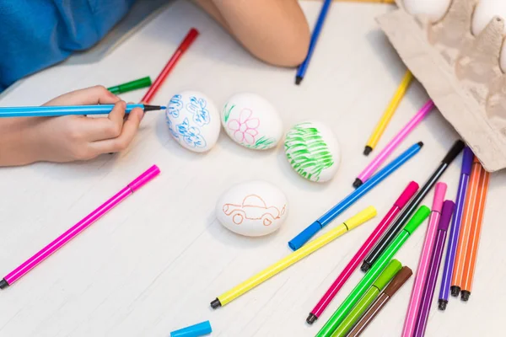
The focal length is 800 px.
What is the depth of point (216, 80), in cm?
70.3
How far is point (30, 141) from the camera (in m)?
0.633
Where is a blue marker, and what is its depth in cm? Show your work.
Pixel: (352, 197)
Edge pixels: (290, 246), (422, 143)
Apparent span = √((422 − 290)² + (246 − 143)²) = 167 px
Physical span ≈ 13.1 cm
Depth = focal length × physical span ÷ apparent span = 800 × 13.1 ÷ 167 = 62.8 cm
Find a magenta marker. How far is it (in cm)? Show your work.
Pixel: (393, 144)
Edge pixels: (353, 186), (433, 102)
Apparent span = √((433 − 353)² + (186 − 102)²) = 116 px
Physical span ≈ 9.5 cm
Depth = focal length × physical span ÷ apparent span = 800 × 9.5 ÷ 116 = 65.5 cm
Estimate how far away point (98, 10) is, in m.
0.689
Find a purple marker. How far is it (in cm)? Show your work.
Pixel: (454, 229)
Edge pixels: (441, 308), (468, 148)
Apparent span = √((468 − 441)² + (308 − 148)²) = 162 px
Physical span ≈ 12.4 cm
Depth = focal length × physical span ÷ apparent span = 800 × 12.4 ÷ 162 = 61.2 cm
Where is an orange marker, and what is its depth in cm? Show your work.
Pixel: (465, 226)
Edge pixels: (454, 295), (477, 158)
Apparent span = √((477 − 454)² + (295 − 158)²) = 139 px
Physical span ≈ 10.7 cm
Depth = focal length × physical span ÷ apparent span = 800 × 10.7 ÷ 139 = 61.6 cm
